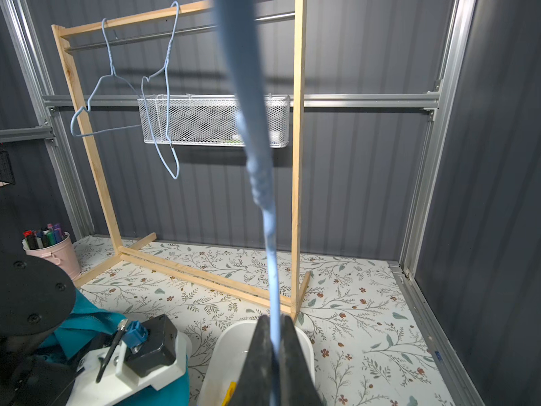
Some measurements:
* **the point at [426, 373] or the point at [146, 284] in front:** the point at [426, 373]
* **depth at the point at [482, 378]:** 41 centimetres
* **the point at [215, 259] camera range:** 75 centimetres
